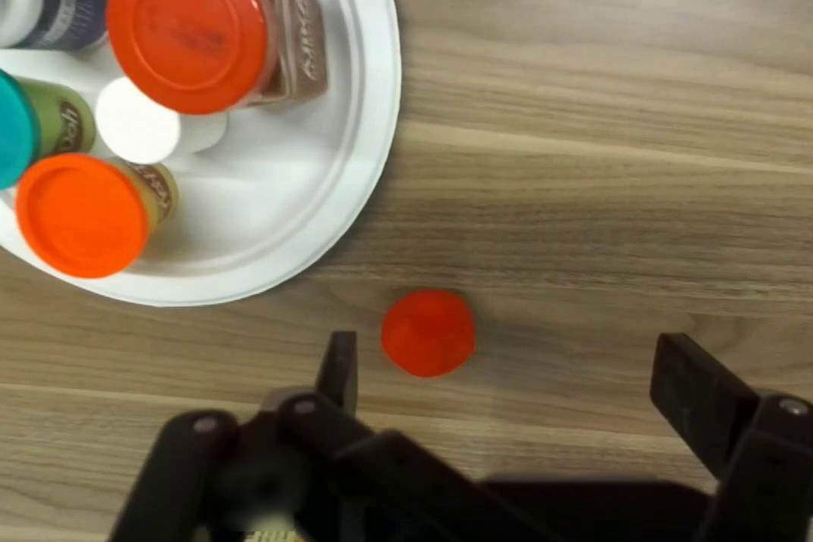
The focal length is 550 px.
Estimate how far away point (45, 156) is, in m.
0.226
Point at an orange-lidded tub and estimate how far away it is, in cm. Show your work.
Location: (82, 215)
Opposite edges: (86, 277), (102, 160)
Apparent span = √((102 − 86)² + (277 − 160)²) = 118 px
Physical span ≈ 5.0 cm
Distance = focal length × physical span ÷ apparent span = 550 × 5.0 ÷ 118 = 23.3 cm
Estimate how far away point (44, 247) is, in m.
0.228
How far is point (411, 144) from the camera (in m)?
0.264
